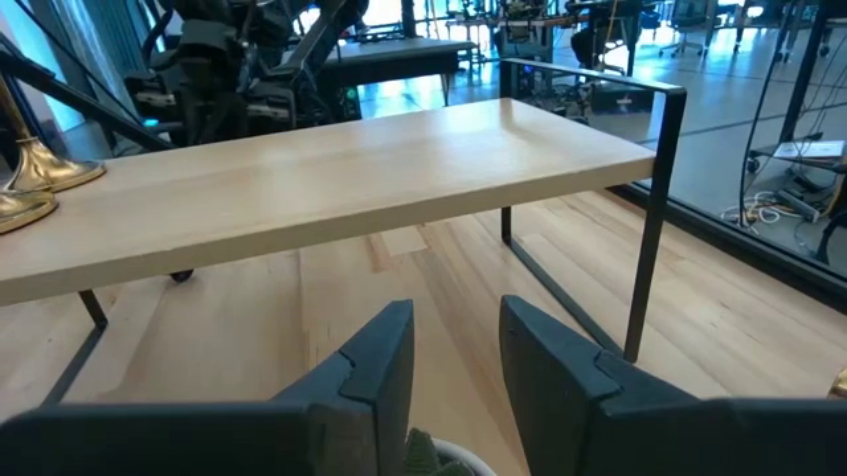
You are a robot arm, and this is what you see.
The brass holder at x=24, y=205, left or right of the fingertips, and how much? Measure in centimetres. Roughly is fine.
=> 23 centimeters left, approximately.
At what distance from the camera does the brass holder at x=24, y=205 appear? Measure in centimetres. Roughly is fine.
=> Roughly 23 centimeters from the viewpoint.
